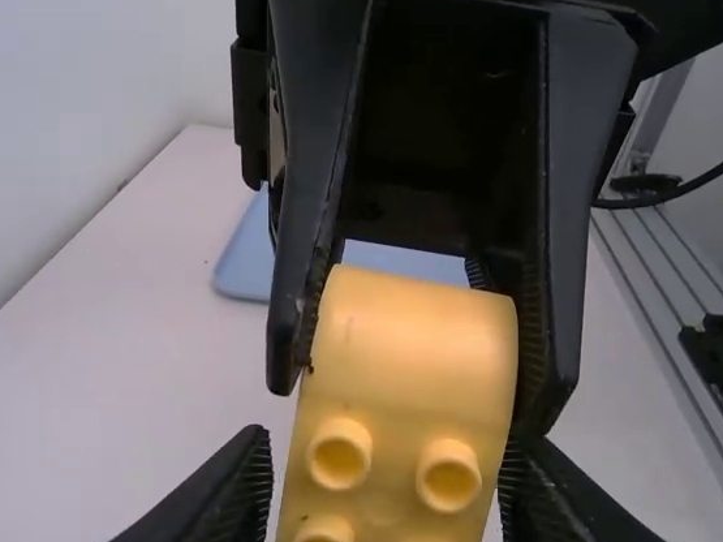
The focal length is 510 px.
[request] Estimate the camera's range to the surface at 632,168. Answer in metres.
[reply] Somewhere near 0.904 m.
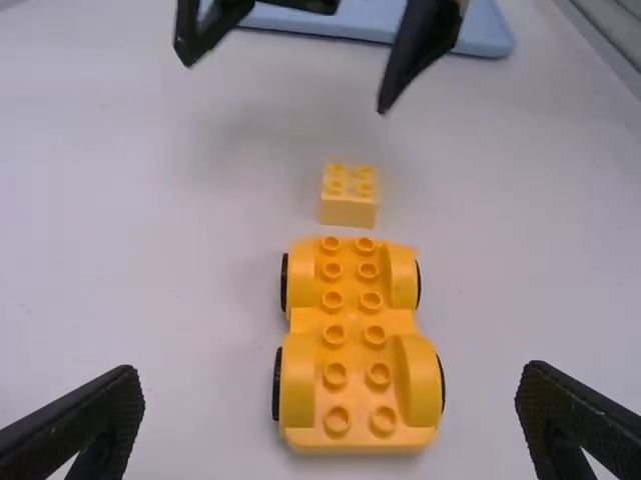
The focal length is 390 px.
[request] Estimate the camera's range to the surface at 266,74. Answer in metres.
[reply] Somewhere near 0.355 m.
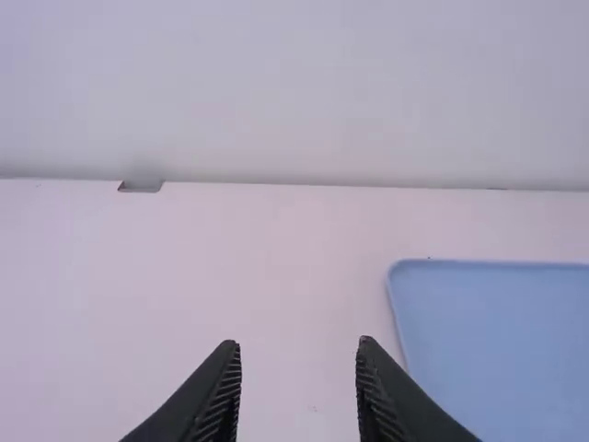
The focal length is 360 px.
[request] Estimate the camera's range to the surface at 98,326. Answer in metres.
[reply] Somewhere near 0.358 m.
